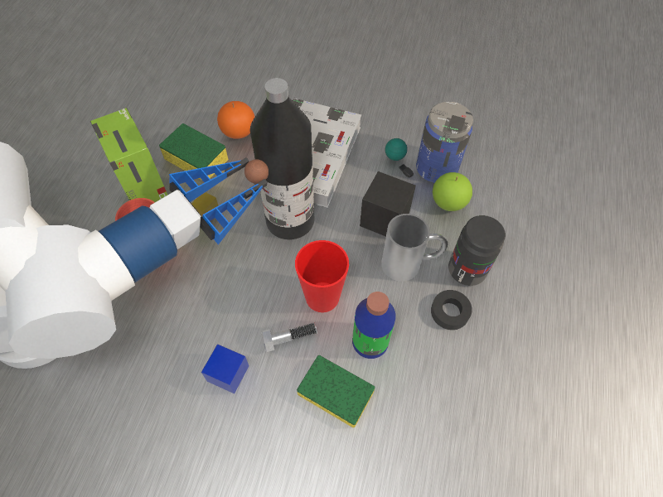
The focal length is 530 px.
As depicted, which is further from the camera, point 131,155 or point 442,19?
point 442,19

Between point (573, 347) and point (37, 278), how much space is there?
758mm

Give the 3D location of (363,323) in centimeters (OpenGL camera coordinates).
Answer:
(4.4, -10.4, -74.3)

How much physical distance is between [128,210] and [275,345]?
1.092 feet

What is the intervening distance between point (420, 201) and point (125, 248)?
0.56 m

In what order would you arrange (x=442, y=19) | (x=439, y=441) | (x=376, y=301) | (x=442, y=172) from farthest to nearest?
(x=442, y=19), (x=442, y=172), (x=439, y=441), (x=376, y=301)

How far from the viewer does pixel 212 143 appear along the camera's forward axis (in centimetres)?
100.3

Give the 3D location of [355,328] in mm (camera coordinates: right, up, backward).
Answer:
(35, -117, -780)

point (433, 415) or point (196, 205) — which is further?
point (196, 205)

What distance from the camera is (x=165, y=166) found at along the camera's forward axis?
1026mm

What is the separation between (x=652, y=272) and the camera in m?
0.92

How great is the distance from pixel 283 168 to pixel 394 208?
0.679 ft

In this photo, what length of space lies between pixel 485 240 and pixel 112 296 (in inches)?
20.55

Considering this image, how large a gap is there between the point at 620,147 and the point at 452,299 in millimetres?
510

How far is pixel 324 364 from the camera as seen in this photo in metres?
0.80

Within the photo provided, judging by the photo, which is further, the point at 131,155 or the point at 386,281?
the point at 386,281

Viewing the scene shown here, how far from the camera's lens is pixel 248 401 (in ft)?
2.61

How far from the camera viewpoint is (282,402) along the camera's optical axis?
0.80 m

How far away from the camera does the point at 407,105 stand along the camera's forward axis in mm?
1114

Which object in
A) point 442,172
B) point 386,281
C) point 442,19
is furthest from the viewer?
point 442,19

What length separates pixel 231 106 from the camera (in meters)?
1.01

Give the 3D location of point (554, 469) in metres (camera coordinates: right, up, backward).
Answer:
(0.313, -0.311, -0.751)

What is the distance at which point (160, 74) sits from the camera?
3.791 feet
